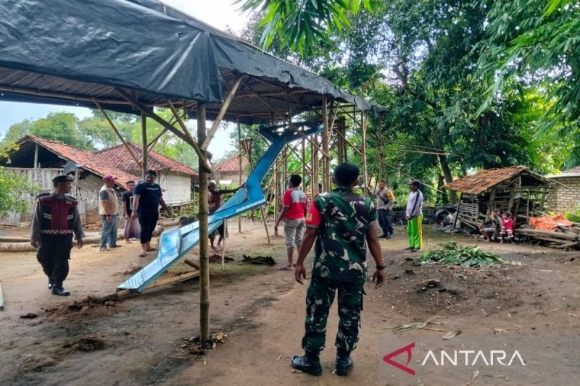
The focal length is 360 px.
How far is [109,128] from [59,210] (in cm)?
2841

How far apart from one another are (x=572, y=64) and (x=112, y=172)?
16.2m

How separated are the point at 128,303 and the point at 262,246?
463 cm

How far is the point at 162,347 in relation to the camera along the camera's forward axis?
3225 millimetres

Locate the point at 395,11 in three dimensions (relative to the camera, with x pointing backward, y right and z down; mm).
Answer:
(-12414, 3611, -6205)

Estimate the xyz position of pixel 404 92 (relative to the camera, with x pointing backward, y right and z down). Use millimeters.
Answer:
(-13969, 4399, -3882)

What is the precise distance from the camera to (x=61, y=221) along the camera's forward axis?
4.70 metres

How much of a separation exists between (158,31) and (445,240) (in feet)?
30.4

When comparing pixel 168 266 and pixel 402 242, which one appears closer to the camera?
pixel 168 266

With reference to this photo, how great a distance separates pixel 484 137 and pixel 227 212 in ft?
35.2

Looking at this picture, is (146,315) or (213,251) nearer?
(146,315)

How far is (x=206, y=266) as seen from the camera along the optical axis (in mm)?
3312

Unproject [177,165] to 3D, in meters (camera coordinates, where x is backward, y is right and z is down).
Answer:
(-21.00, -6.49, -1.60)

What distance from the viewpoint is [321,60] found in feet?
48.3

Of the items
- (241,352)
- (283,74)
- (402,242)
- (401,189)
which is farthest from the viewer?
(401,189)

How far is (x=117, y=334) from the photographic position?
11.6 ft

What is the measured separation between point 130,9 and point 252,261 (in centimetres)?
500

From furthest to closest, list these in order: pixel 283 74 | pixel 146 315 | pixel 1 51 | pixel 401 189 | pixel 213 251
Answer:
pixel 401 189 → pixel 213 251 → pixel 283 74 → pixel 146 315 → pixel 1 51

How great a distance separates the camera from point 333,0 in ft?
8.46

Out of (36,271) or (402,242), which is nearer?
(36,271)

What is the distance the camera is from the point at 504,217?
381 inches

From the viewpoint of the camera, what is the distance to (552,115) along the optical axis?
24.6 ft

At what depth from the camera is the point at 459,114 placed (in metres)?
11.5
